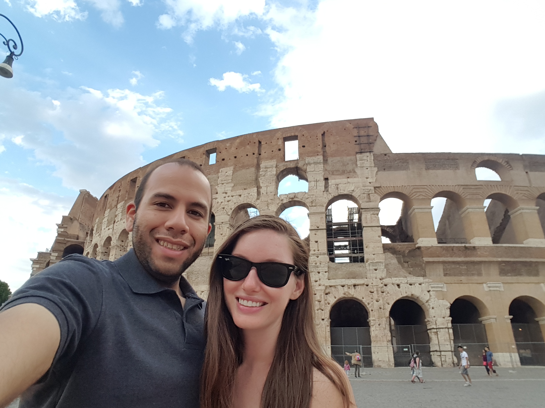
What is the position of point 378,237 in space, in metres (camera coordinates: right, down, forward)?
(4.53, 1.42, 13.50)

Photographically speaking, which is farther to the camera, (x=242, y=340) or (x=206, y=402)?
(x=242, y=340)

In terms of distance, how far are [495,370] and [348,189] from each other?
27.9 feet

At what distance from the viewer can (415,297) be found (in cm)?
1264

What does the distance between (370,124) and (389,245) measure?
6069 millimetres

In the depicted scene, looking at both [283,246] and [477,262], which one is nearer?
[283,246]

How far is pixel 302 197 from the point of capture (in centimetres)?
1473

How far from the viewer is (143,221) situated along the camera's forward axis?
1.60 meters

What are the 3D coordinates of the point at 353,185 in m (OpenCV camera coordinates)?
(3.74, -0.84, 14.51)

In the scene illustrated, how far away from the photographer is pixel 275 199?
1503cm

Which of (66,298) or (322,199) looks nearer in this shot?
(66,298)

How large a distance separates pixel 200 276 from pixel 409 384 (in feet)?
32.0

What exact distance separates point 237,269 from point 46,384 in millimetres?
888

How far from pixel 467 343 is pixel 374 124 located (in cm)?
1021

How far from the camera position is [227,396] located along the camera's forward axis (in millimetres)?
1456

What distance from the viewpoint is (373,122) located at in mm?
15555

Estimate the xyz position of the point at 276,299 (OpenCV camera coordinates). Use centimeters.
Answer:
(2, 49, 162)

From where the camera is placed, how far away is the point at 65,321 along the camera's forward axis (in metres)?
0.99

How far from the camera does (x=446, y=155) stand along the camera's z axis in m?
14.5

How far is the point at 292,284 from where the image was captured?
5.75 feet

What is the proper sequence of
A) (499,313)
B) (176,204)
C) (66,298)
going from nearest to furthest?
(66,298) → (176,204) → (499,313)

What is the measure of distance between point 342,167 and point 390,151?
8.97ft

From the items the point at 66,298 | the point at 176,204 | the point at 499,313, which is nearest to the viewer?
the point at 66,298
